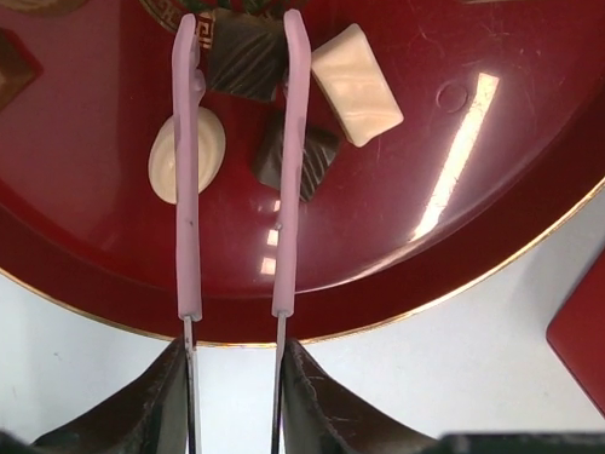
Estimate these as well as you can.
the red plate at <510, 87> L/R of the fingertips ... right
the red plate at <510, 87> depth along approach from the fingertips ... 8.0 centimetres
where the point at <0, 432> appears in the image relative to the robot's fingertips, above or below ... below
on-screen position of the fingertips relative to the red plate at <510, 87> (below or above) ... below
